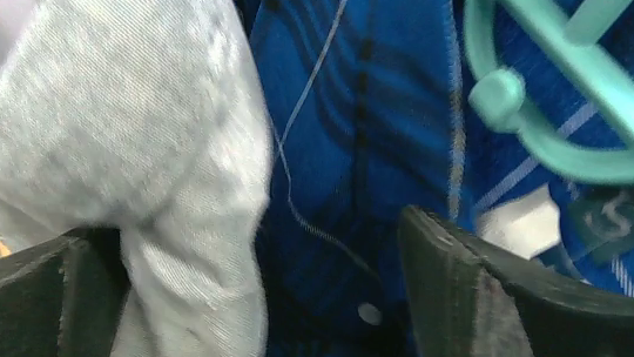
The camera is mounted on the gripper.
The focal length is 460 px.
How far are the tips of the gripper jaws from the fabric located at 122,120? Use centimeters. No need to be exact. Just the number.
6

